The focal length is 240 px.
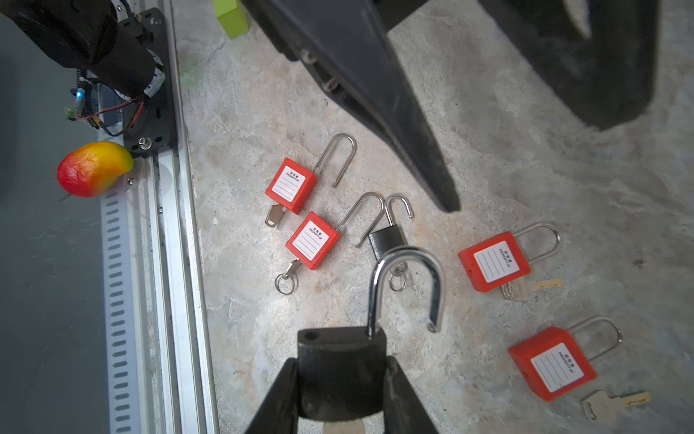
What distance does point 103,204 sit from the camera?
32.3 cm

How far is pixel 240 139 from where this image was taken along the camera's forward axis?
1.010 ft

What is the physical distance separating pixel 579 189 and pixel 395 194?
174 millimetres

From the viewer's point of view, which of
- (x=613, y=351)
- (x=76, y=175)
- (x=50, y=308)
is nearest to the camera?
(x=613, y=351)

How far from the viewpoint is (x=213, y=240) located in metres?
0.297

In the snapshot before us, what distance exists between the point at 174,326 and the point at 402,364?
261 mm

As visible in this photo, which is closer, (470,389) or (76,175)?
(470,389)

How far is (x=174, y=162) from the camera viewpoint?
12.56 inches

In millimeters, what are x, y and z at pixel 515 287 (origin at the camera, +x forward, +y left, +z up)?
(232, -172, -49)

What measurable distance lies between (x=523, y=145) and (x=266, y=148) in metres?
0.283

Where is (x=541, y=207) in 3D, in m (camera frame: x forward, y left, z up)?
(0.240, -0.203, 0.023)

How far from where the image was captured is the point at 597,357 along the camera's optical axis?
0.208m

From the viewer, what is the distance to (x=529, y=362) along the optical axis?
208 mm

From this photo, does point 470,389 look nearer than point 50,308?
Yes

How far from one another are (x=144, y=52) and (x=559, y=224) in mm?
506

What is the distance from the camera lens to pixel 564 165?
0.242m

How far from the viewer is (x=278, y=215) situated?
27.8 centimetres
